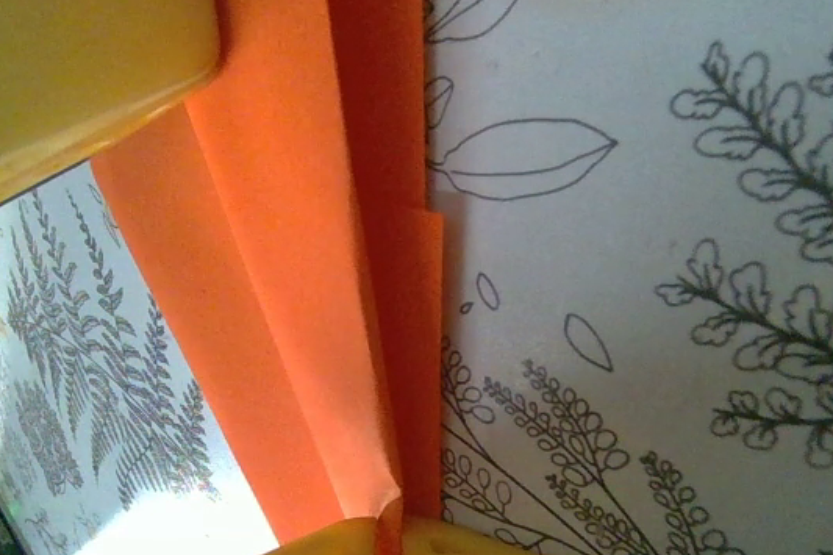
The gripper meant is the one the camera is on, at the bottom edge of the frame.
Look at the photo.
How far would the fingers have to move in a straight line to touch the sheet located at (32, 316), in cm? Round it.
It's 18 cm.
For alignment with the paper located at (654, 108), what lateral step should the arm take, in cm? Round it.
Maybe 2 cm to the right.
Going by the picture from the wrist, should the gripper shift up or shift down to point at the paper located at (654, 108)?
Should be up.
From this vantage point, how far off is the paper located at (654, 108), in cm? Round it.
Approximately 5 cm.
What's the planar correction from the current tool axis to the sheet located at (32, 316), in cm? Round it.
Move 13 cm to the left and 2 cm down.
